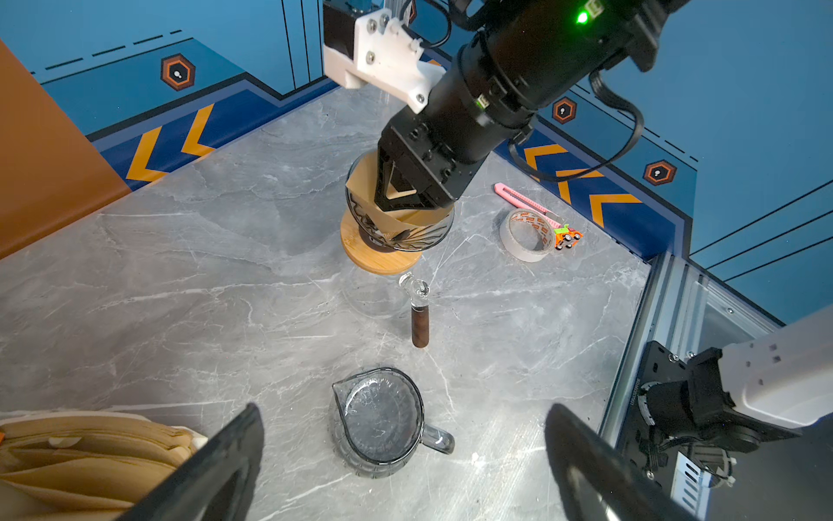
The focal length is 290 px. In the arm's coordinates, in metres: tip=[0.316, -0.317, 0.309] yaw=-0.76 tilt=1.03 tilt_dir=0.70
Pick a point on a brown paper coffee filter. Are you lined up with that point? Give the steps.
Brown paper coffee filter: at (365, 183)
Spot straight below the gripper: (358, 442)
Offset right in the image ≈ -0.017 m (measured parallel to the ground, though from here the point appears right of the landing spot)
Offset up in the image ≈ 0.181 m
Image right, in the arm's axes = (cos(yaw), sin(yaw)) = (cos(-0.76), sin(-0.76)) = (0.725, -0.689)
Image up, in the arm's axes = (-sin(yaw), cos(yaw)) = (0.689, 0.725)
Move = offset right × image right + offset up × image up = -0.017 × (0.725, -0.689) + 0.181 × (0.689, 0.725) = (0.112, 0.143) m
Target = tip + move = (0.316, -0.317) + (0.112, 0.143) = (0.428, -0.174) m
Distance to move = √(0.112² + 0.143²) = 0.182 m
Lined up (within 0.02 m)? 0.182 ≥ 0.02, so no
